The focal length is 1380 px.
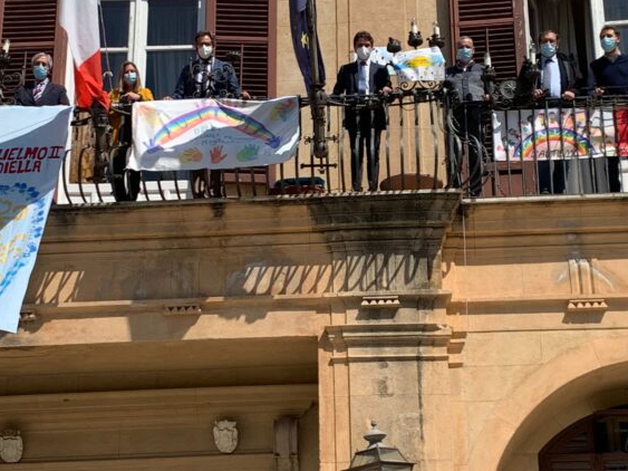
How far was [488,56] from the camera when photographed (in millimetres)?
11247

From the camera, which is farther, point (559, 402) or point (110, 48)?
point (110, 48)

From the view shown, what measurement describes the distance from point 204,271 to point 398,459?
2.29 metres

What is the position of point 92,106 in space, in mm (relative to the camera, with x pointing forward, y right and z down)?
(10804, -1741, -1010)

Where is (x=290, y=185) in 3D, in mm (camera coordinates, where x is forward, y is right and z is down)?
(11259, -192, -406)

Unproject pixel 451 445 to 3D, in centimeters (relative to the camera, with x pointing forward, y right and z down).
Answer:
(967, 96, 148)

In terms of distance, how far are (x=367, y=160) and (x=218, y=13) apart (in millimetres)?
2942

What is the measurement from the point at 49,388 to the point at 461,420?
3.58 meters

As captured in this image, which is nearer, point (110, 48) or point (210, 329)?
point (210, 329)

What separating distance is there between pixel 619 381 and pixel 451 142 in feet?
7.37

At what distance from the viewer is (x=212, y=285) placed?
33.8 feet

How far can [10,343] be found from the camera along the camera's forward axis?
406 inches

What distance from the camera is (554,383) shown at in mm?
10072

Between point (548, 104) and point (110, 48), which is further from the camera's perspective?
point (110, 48)

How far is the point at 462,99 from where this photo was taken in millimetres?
10884

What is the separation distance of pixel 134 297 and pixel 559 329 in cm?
319

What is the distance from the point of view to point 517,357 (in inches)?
401

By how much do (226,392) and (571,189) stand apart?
10.7 ft

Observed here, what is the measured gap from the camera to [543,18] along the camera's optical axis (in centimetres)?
1300

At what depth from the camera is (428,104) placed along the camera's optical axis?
11.4 metres

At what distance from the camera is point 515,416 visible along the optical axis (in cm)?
1001
